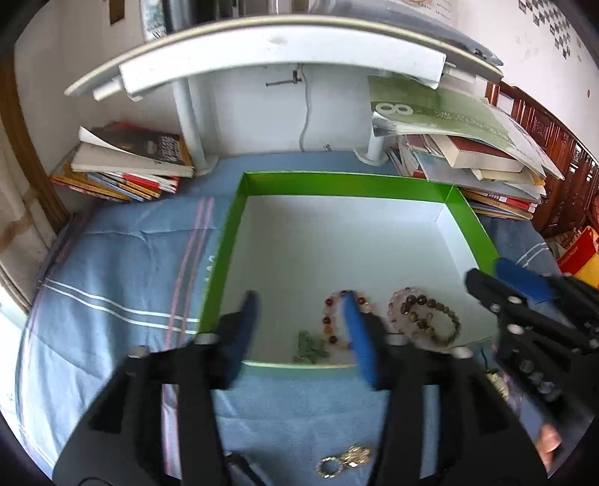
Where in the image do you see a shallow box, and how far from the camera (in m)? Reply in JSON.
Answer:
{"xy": [337, 183], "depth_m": 0.260}

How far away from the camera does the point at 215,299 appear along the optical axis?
0.550ft

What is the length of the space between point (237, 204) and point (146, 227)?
0.590 feet

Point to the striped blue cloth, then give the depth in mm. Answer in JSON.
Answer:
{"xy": [112, 269], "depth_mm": 242}

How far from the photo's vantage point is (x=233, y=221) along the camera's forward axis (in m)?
0.22

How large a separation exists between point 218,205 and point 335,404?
28.9 centimetres

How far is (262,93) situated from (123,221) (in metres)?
0.34

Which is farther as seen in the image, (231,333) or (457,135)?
(457,135)

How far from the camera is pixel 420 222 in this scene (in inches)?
11.58

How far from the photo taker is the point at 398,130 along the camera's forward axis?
0.20m

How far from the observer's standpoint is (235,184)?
1.227ft

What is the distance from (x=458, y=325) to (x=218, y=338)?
24.0 cm

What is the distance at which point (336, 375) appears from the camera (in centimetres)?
15.8

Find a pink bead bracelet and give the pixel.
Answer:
[397, 310]

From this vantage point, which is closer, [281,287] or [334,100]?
[281,287]

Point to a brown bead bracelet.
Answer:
(438, 318)

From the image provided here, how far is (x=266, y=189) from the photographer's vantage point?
27.0 centimetres

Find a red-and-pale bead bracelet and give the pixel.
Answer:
(330, 322)

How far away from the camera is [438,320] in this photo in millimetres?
195

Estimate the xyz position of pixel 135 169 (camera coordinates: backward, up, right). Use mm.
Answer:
(-286, 107, -258)

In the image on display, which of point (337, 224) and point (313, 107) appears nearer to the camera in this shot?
point (337, 224)

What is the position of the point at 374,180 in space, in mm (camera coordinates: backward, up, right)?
(-254, 67, 89)
